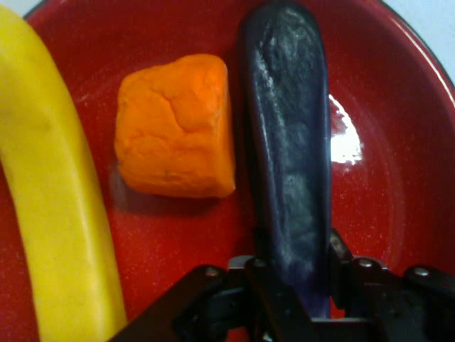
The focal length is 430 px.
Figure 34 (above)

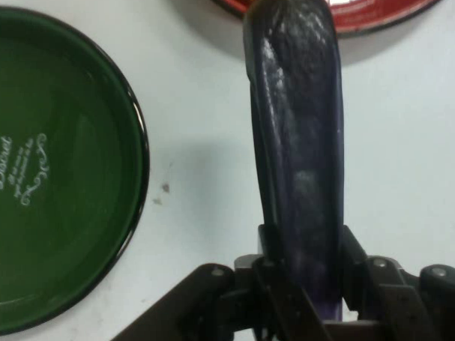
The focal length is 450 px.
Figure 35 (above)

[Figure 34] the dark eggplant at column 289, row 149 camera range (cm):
16
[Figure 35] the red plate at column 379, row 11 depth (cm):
32
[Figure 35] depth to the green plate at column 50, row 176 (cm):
33
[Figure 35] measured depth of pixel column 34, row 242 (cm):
32
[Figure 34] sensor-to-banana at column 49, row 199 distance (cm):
18
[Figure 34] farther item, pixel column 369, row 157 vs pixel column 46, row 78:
pixel column 369, row 157
